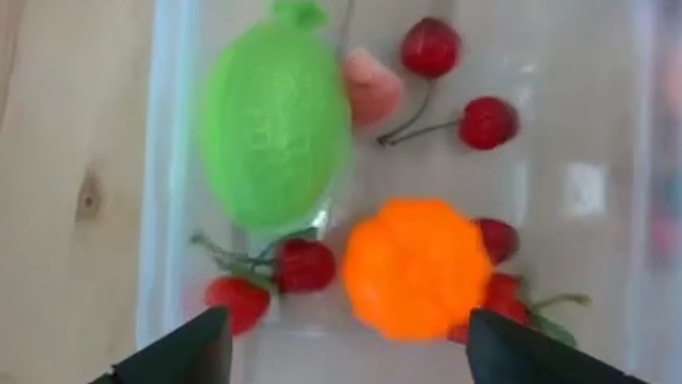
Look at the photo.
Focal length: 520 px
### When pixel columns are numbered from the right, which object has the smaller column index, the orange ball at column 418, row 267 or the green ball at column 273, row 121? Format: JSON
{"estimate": "the orange ball"}

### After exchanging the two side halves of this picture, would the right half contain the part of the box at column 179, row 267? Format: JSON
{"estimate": "yes"}

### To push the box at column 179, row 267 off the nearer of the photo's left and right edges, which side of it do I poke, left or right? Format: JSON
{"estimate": "right"}

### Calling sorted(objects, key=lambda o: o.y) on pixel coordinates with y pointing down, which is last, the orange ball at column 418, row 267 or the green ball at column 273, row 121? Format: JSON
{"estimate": "the orange ball"}

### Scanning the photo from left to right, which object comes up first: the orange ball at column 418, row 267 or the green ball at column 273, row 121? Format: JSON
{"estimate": "the green ball"}

